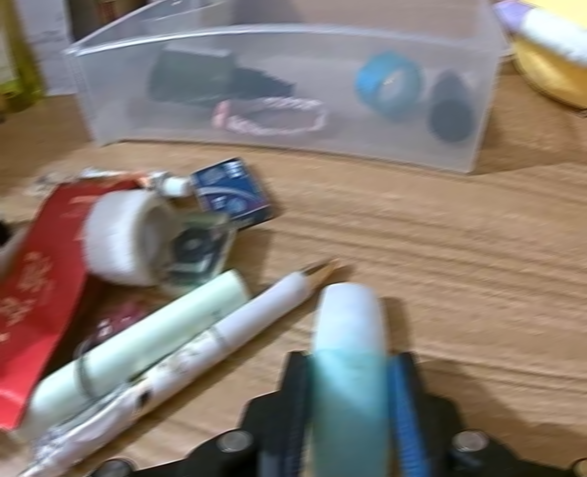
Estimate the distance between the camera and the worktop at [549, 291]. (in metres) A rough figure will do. 0.14 m
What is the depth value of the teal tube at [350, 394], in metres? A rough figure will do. 0.10 m
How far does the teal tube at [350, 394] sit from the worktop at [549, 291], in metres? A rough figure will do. 0.10 m
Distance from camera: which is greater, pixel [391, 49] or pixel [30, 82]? Pixel [30, 82]
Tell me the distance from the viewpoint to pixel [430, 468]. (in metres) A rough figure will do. 0.07 m
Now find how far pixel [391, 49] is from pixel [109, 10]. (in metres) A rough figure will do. 0.34 m
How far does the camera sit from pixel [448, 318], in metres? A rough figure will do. 0.14 m
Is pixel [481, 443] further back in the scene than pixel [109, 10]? No
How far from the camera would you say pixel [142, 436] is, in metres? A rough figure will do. 0.12 m
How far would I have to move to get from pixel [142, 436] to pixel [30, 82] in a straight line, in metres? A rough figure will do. 0.45 m
